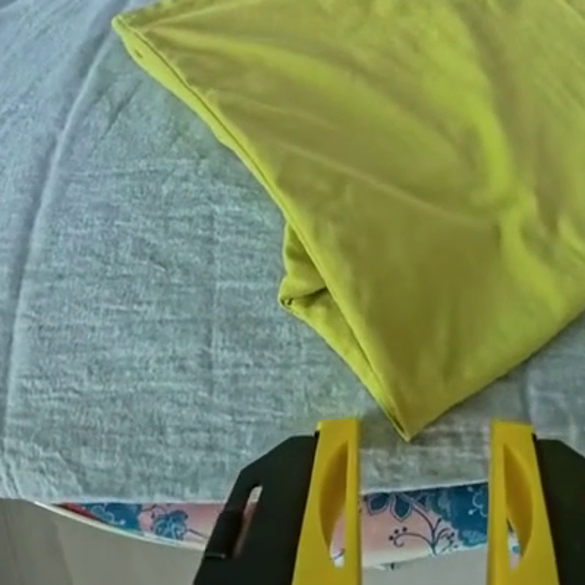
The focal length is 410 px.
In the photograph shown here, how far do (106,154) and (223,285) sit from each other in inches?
5.77

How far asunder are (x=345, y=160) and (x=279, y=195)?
0.163ft

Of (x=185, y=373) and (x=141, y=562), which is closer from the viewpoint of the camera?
(x=185, y=373)

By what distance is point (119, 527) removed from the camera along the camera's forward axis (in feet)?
0.648

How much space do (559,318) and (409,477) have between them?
0.403 feet

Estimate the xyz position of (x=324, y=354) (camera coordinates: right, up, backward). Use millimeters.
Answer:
(17, -32, -217)

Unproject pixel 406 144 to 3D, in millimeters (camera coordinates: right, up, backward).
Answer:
(64, 94, -253)

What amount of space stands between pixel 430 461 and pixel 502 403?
0.051 metres

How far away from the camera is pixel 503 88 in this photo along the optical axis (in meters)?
0.275

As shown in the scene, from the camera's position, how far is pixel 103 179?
0.924 feet

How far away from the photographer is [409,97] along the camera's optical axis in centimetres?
27.2

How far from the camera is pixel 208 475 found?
195mm

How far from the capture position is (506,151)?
0.249 m

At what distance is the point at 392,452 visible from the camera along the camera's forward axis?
0.190 meters

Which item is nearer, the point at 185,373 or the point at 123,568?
the point at 185,373

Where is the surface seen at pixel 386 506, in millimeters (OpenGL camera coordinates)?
(43, -103, -180)

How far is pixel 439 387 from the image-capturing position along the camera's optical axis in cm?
18.5

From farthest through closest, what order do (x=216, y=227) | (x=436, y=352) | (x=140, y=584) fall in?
(x=140, y=584), (x=216, y=227), (x=436, y=352)

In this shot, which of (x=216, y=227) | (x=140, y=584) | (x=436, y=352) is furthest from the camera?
(x=140, y=584)

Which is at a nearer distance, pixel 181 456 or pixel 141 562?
pixel 181 456

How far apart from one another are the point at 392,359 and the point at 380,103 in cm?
17.8

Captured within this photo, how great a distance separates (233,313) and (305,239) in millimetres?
57

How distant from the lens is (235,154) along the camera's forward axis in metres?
0.274
